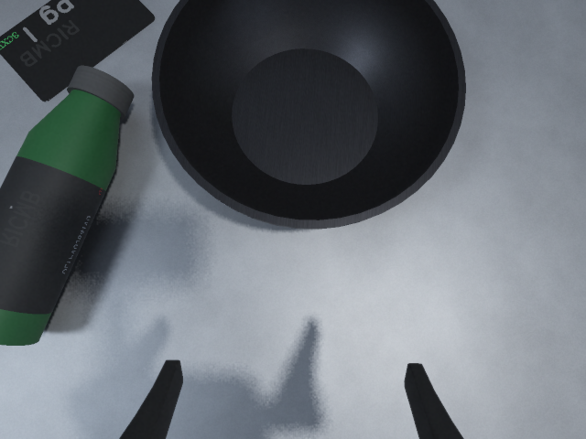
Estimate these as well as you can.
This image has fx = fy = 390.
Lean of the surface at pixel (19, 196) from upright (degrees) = 89
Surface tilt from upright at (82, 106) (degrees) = 68
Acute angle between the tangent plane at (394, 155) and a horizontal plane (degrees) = 44
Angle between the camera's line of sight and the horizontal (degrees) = 79
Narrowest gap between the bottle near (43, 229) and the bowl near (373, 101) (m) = 0.024
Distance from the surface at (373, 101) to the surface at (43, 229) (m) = 0.188
